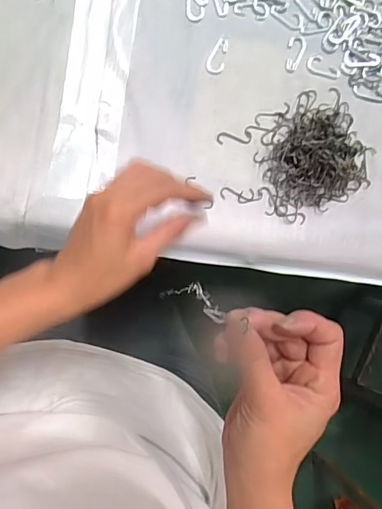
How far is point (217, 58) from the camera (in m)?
0.448
